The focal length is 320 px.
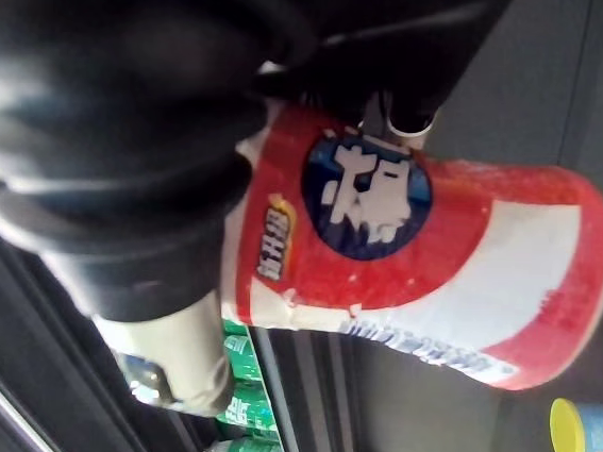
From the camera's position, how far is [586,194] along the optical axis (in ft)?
0.279

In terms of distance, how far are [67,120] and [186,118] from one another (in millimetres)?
16

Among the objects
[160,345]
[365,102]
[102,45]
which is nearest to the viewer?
[102,45]

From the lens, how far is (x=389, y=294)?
0.257 feet

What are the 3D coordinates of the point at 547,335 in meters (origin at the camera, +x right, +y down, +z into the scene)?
(0.058, 0.026, 0.077)

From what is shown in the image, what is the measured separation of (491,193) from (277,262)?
57mm

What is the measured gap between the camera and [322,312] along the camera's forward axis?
78 millimetres

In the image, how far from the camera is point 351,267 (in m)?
0.078

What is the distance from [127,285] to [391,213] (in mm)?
60

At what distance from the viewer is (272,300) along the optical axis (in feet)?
0.256

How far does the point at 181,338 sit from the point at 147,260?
2.3 centimetres

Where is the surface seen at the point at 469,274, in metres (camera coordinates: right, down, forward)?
(0.040, 0.012, 0.078)

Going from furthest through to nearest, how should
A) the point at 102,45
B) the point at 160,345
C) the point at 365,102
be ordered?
the point at 365,102 > the point at 160,345 > the point at 102,45

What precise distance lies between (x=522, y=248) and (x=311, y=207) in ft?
0.169

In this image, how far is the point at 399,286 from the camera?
3.08 inches

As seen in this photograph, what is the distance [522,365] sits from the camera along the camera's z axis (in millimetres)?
79

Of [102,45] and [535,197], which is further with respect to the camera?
[535,197]

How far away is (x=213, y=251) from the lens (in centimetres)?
6.7

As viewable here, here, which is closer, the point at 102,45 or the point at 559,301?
the point at 102,45

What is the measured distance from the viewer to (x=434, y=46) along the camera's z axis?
0.075 meters

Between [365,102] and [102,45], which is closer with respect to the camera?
[102,45]

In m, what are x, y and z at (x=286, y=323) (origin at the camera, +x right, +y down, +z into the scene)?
(-0.004, 0.025, 0.080)
